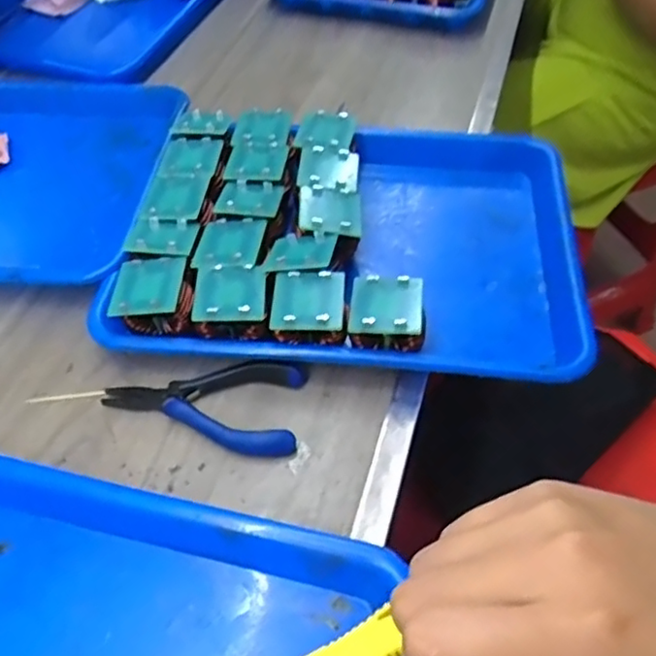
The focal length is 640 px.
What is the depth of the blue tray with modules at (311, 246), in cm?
48.1
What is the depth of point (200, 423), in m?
0.395
